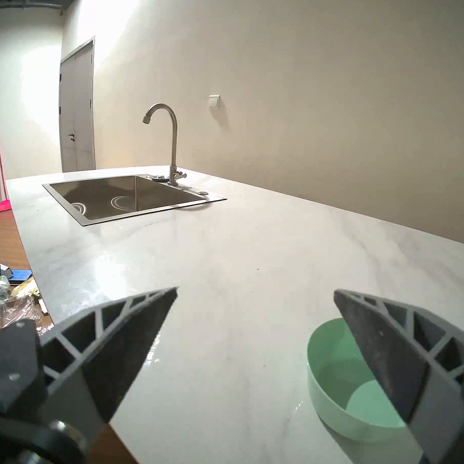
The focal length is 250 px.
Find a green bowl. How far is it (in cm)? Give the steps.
Pixel: (349, 400)
Edge pixels: (311, 334), (374, 441)
Size in the image = √((374 - 311)² + (441 - 334)²) = 124 px
Actual size ≈ 9.8 cm
Depth = focal length · actual size / size in the image = 250 · 9.8 / 124 = 19.8 cm
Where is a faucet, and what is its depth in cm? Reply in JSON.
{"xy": [155, 107], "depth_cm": 76.9}
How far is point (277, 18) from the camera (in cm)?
110.0
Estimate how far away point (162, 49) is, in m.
1.615
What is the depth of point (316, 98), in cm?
109.7
